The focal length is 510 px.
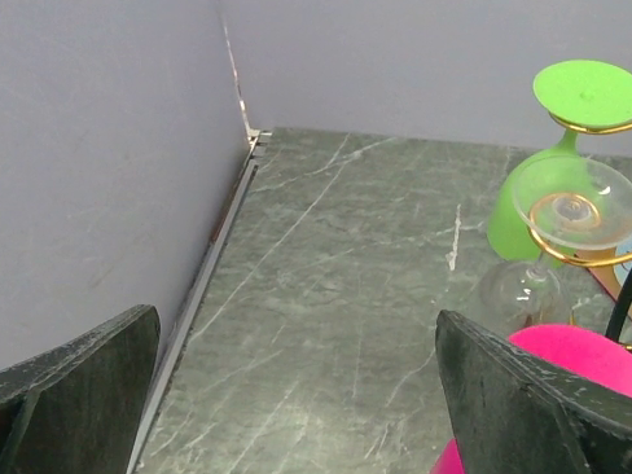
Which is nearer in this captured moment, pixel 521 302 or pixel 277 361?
pixel 521 302

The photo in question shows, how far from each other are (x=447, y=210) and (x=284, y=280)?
227mm

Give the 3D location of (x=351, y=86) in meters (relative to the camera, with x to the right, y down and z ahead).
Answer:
(0.048, -0.203, 0.694)

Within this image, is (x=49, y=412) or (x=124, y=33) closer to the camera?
(x=49, y=412)

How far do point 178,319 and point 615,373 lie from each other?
477 millimetres

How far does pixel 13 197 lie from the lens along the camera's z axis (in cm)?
33.5

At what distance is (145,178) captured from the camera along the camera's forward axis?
49.9 centimetres

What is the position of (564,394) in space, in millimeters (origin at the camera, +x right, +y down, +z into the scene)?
(42, 27, 87)

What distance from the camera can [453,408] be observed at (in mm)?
132

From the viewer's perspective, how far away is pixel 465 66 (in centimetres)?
64.1

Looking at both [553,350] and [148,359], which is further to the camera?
[553,350]

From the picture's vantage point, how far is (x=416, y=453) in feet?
1.54

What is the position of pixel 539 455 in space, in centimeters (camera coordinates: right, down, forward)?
(3.7, 3.7, 8.4)

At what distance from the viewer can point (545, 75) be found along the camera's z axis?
15.23 inches

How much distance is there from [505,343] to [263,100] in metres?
0.68

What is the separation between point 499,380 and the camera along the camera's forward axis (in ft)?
0.33

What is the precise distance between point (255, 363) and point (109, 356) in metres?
0.44

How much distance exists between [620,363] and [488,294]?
0.14 m

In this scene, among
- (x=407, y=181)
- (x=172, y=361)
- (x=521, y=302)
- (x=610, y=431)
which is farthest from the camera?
(x=407, y=181)

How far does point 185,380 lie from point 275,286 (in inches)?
5.73

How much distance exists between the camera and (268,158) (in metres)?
0.73

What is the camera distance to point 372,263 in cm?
60.8

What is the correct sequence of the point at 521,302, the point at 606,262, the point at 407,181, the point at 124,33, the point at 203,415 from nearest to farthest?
the point at 606,262 → the point at 521,302 → the point at 124,33 → the point at 203,415 → the point at 407,181
